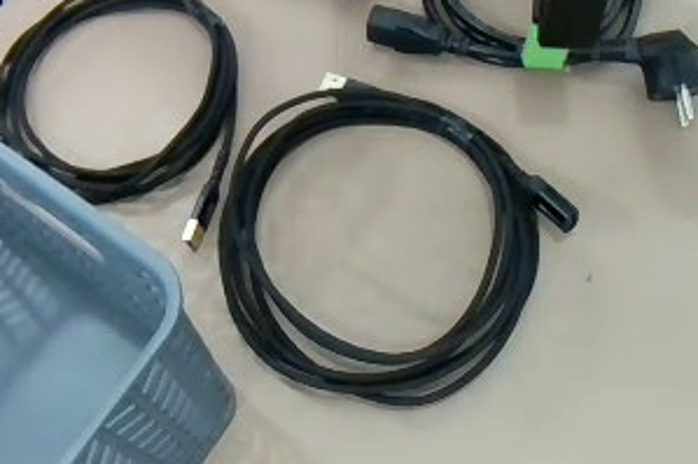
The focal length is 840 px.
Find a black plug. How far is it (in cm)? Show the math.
Pixel: (405, 31)
Edge pixels: (368, 23), (450, 43)
Span in the image = sqrt((450 - 368)^2 + (43 - 23)^2) = 84 px
Real span: about 4.8 cm
Depth = focal length * real span / span in the image = 840 * 4.8 / 84 = 48.0 cm
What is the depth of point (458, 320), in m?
0.41
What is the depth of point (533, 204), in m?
0.43
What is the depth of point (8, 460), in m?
0.41
